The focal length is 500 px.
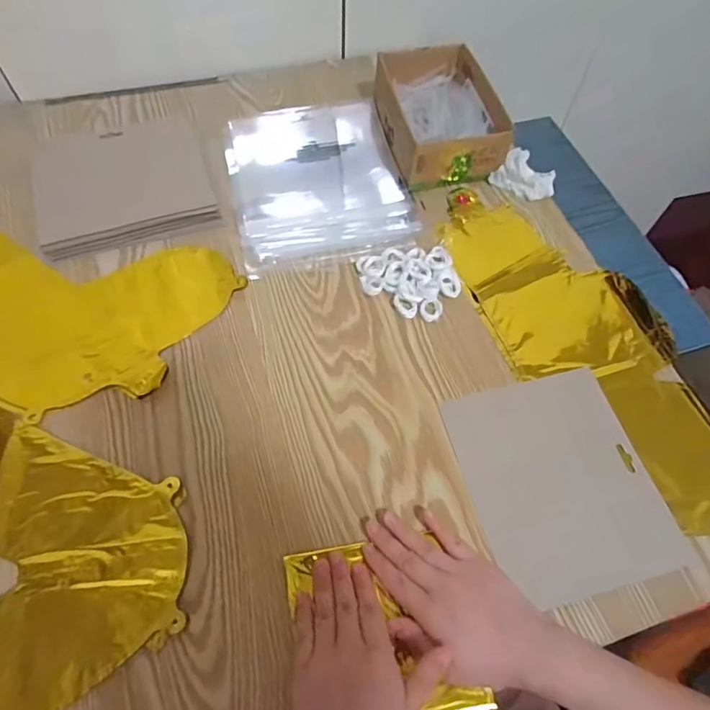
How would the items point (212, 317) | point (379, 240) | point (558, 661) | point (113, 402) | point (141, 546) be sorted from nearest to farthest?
point (558, 661) < point (141, 546) < point (113, 402) < point (212, 317) < point (379, 240)

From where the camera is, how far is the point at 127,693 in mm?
363

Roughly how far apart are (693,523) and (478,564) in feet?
0.673

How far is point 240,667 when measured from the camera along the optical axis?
0.374 m

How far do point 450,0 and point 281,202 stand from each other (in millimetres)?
590

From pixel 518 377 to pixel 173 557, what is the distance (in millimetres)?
358

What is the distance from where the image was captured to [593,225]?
0.685 m

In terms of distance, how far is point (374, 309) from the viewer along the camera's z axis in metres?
0.538

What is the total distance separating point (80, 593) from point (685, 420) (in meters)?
0.564

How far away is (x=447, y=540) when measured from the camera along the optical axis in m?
0.415

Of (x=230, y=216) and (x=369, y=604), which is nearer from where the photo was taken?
(x=369, y=604)

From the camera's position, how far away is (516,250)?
0.574m

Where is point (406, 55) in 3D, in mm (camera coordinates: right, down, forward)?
(68, -394, 655)

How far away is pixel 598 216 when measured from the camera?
0.678 m

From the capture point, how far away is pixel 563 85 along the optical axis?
1003 millimetres

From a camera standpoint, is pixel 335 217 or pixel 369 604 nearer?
pixel 369 604

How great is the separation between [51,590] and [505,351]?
0.456 m

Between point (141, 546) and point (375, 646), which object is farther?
point (141, 546)

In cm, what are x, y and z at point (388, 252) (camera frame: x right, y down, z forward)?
(3.8, -11.7, 57.1)

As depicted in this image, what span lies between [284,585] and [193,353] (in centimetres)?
23.6

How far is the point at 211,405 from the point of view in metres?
0.477

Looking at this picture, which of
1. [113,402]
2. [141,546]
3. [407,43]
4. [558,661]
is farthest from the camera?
[407,43]

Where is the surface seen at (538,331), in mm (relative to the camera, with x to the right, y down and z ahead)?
(195, -25, 531)
